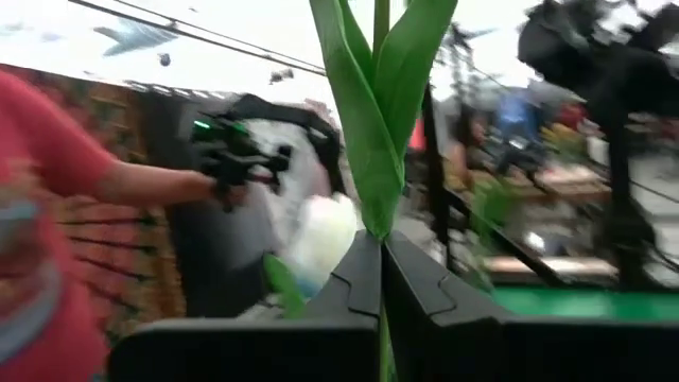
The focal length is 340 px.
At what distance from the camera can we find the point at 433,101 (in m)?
0.83

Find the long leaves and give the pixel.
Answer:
(378,96)

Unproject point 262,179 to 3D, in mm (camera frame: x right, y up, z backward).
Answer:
(-166, 22, -744)

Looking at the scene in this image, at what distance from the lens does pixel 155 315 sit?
82.58 inches

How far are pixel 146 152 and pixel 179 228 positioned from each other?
0.58m

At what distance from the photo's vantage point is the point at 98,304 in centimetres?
173.9

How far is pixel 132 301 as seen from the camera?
6.365 ft

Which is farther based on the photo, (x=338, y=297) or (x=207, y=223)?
(x=207, y=223)

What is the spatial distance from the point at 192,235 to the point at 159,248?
329 mm

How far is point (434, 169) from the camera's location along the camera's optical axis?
0.84 meters

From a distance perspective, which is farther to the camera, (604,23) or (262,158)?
(262,158)

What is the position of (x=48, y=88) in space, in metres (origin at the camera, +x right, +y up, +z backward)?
(-1.346, 0.469, -1.570)

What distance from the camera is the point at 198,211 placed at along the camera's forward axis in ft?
8.33

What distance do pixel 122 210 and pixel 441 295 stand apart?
2.23 m

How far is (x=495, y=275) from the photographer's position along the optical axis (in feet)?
2.85

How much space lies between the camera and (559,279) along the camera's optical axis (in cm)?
79.0

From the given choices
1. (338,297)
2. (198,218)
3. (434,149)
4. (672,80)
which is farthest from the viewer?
(198,218)

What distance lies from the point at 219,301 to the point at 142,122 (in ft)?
4.84
